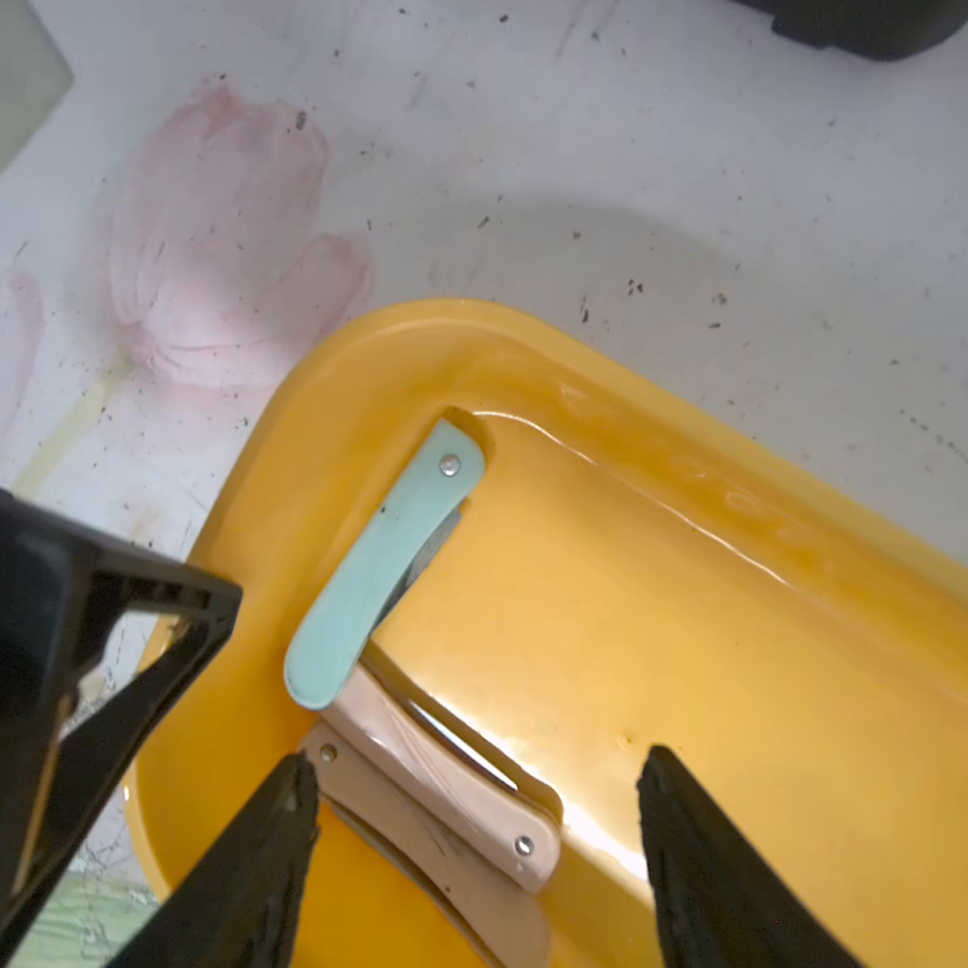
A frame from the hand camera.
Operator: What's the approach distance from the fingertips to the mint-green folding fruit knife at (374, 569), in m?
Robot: 0.082 meters
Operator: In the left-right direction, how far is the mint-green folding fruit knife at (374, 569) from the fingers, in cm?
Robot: 3.2 centimeters left
